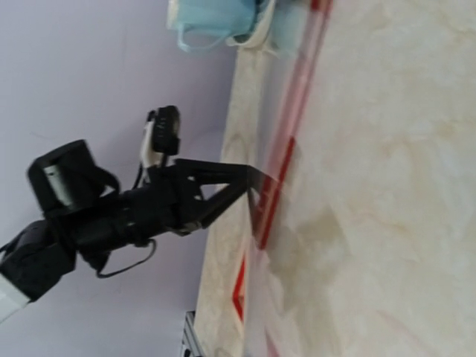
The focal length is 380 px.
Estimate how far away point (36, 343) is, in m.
0.645
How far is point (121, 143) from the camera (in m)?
0.612
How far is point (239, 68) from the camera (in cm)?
57.6
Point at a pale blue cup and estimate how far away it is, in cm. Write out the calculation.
Position in the image: (220, 18)
Endpoints: (168, 26), (252, 26)
Apparent span = 252 - 168 = 84 px
True span ≈ 11.5 cm
Distance = focal length * true span / apparent span = 380 * 11.5 / 84 = 52.0 cm
